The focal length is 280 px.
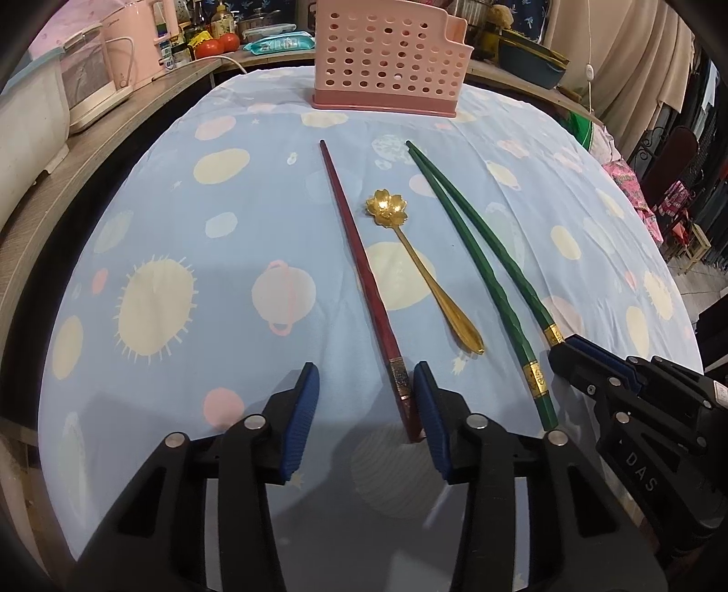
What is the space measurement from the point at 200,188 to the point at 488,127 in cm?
33.5

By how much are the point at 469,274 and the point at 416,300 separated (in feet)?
0.134

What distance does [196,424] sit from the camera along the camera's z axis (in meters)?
0.103

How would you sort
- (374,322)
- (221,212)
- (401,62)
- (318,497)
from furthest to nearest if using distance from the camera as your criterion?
(401,62) → (221,212) → (374,322) → (318,497)

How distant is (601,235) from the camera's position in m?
0.202

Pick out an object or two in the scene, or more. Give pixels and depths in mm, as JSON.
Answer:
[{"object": "dark red chopstick", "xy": [360, 269], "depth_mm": 155}]

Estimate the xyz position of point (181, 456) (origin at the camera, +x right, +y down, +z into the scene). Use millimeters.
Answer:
(-51, 45, 56)

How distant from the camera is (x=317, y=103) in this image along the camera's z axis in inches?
10.50

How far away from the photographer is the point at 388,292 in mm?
149

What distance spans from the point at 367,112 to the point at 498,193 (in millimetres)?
172

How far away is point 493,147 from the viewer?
0.255 m

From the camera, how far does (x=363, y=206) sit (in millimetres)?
182

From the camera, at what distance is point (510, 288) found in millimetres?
157

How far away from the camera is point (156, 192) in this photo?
0.593ft

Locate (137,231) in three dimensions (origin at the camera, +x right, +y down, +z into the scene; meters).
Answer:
(-0.175, -0.050, 0.158)

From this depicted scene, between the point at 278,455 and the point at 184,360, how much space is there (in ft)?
0.282

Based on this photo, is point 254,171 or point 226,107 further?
point 226,107
